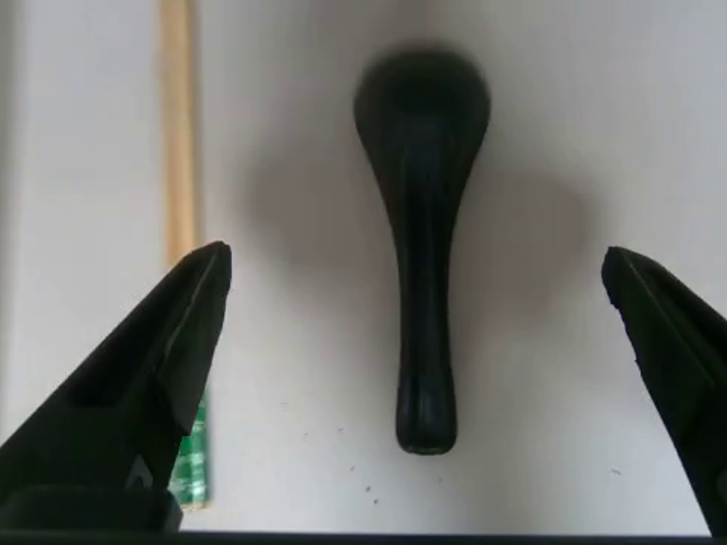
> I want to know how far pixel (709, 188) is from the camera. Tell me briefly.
Roughly 190 mm.
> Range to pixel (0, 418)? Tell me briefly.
Depth: 215 mm.
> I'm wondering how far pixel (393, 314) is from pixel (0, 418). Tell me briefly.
About 172 mm, straight-line.
